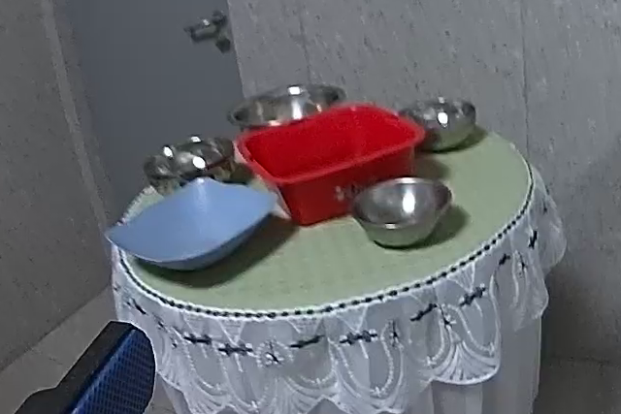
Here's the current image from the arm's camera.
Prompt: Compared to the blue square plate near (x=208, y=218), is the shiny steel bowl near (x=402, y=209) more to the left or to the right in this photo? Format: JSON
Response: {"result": "right"}

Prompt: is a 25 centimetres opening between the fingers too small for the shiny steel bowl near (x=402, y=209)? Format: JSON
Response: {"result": false}

